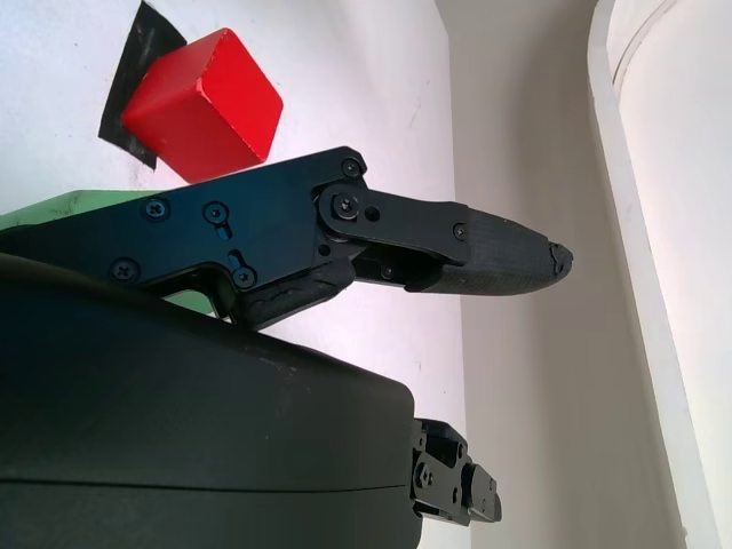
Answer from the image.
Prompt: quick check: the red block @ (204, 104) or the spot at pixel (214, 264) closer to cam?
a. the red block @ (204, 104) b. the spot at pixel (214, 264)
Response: b

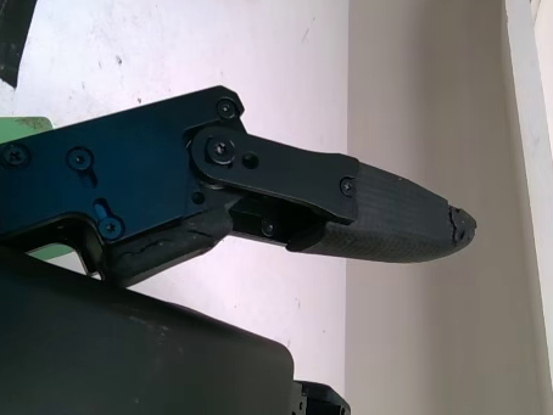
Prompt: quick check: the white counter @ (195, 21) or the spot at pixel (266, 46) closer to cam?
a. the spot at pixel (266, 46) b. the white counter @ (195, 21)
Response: b

